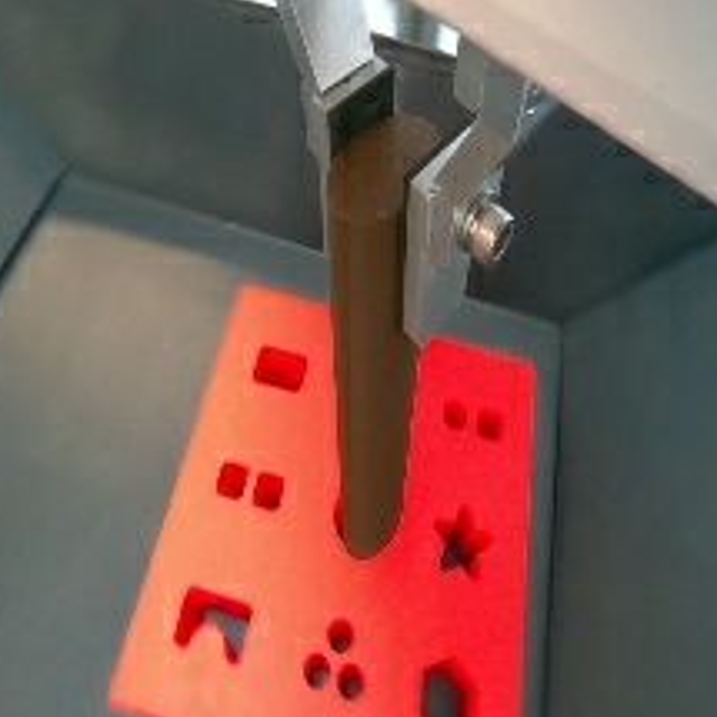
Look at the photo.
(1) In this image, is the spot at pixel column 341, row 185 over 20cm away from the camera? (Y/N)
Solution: N
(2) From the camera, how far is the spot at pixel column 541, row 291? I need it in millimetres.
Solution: approx. 453mm
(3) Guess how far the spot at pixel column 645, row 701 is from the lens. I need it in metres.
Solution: approx. 0.295m
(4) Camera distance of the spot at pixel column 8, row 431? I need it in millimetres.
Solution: approx. 402mm
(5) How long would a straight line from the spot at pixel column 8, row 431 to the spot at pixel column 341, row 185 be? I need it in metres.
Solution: approx. 0.394m
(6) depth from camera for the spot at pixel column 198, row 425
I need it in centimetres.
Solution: approx. 35.7cm
